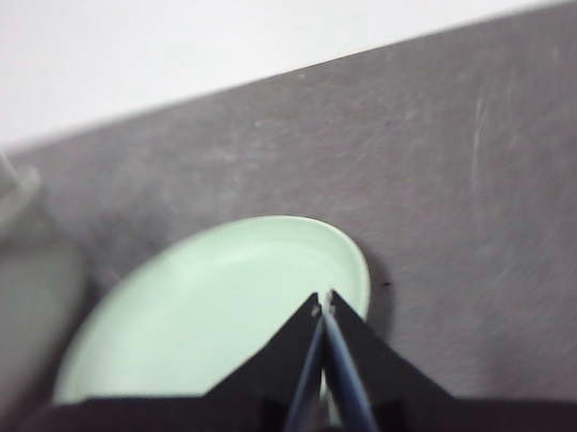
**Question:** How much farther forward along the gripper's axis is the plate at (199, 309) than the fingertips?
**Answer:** About 180 mm

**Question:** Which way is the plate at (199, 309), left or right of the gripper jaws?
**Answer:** Left

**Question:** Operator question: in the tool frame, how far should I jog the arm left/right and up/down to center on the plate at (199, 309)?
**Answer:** Left 89 mm; down 117 mm

